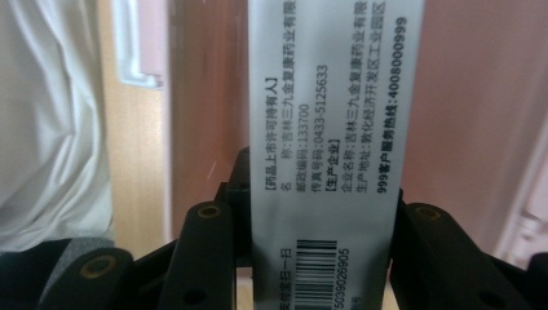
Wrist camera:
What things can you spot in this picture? A printed box, black gripper jaws, a pinkish container, white fabric-like material and a wood-coloured surface.
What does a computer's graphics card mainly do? It renders images for the display.
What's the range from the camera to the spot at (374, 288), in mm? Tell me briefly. Around 73 mm.
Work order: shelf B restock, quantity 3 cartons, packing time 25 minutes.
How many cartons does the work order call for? The work order calls for 3 cartons.
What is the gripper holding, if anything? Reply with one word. Box
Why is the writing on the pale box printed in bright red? It isn't red; it's dark grey or black.
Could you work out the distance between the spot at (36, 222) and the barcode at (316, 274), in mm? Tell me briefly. About 325 mm apart.
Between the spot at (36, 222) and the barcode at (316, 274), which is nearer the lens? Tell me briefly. Looks like the barcode at (316, 274).
